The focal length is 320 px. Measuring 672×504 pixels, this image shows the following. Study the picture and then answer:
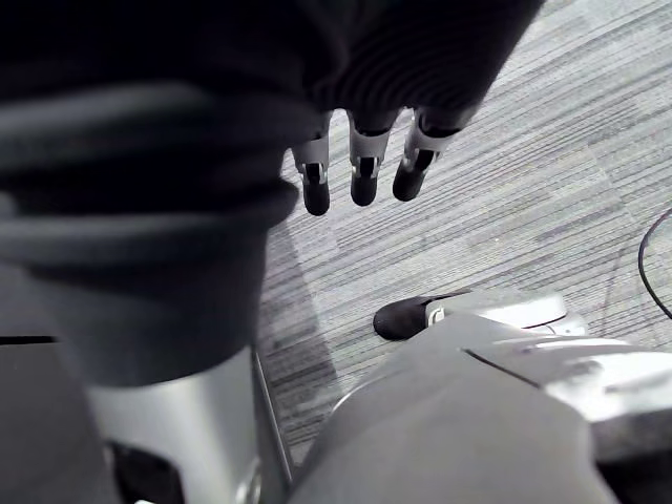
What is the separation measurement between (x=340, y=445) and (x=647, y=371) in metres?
0.093

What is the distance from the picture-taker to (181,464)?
7.0 centimetres

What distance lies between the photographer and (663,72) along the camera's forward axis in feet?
1.775

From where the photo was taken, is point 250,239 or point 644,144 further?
point 644,144

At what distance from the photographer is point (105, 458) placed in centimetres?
20.3

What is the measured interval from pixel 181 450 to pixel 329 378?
56.4 centimetres

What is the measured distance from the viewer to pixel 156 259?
0.051 metres

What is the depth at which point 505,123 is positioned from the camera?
23.44 inches

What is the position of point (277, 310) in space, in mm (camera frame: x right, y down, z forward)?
(-103, 99, 655)

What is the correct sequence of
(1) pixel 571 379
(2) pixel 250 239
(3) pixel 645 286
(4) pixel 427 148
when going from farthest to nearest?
(3) pixel 645 286 > (4) pixel 427 148 > (1) pixel 571 379 > (2) pixel 250 239

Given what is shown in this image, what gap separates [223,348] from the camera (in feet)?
0.210

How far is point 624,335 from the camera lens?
50.0cm

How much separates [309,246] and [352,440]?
1.876ft

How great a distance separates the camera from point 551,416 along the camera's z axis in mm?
85

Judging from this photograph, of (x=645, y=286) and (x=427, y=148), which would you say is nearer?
(x=427, y=148)

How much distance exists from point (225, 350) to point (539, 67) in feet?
2.537

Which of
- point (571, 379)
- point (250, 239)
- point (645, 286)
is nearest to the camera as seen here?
point (250, 239)

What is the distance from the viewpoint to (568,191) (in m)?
0.550

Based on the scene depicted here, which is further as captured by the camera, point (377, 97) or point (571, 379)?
point (571, 379)

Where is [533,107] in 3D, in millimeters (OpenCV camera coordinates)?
(377, -282, 588)

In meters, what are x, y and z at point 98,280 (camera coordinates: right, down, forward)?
(-0.036, 0.003, 0.050)

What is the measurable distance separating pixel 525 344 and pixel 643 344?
1.737 ft

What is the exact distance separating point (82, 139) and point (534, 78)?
0.767 m
